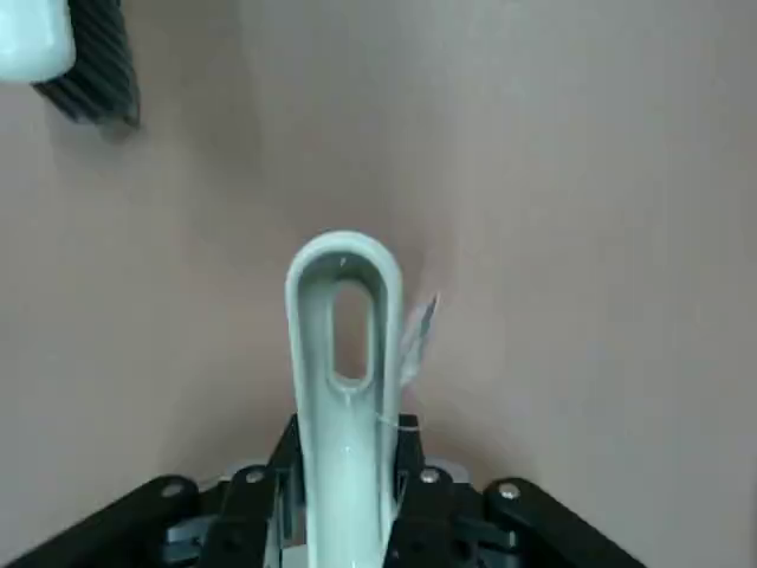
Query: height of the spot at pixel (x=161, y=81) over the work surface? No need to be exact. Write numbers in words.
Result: zero centimetres
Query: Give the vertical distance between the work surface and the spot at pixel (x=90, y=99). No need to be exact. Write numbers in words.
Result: three centimetres
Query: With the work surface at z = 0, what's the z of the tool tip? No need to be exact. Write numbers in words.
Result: ten centimetres
